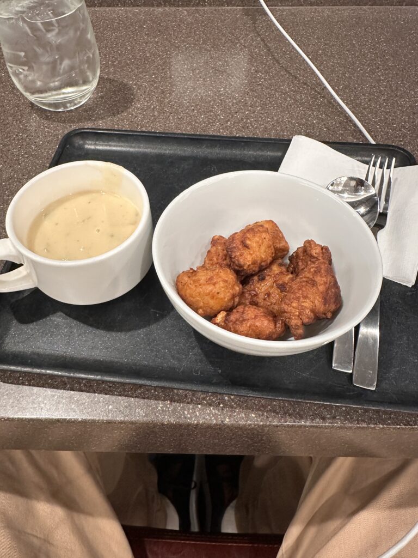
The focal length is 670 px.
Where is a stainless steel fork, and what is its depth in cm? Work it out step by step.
Position in the image: (373, 316)
Endpoints: (364, 387), (386, 157)
Size in the image = √((386 - 364)² + (387 - 157)²) = 231 px
Actual size ≈ 18.0 cm
Depth = focal length × actual size / size in the image = 670 × 18.0 / 231 = 52.2 cm
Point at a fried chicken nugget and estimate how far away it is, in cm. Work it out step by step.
Position in the image: (310, 288)
Endpoints: (299, 339), (318, 245)
Size in the image = √((318 - 299)² + (339 - 245)²) = 96 px
Actual size ≈ 7.5 cm
Depth = focal length × actual size / size in the image = 670 × 7.5 / 96 = 52.3 cm
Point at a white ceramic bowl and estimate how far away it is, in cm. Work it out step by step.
Position in the image: (295, 224)
Endpoints: (159, 219), (381, 274)
Size in the image = √((381 - 159)² + (274 - 219)²) = 229 px
Actual size ≈ 19.1 cm
Depth = focal length × actual size / size in the image = 670 × 19.1 / 229 = 55.9 cm
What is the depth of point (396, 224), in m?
0.602
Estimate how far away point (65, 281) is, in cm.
50.6
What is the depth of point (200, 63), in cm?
80.7
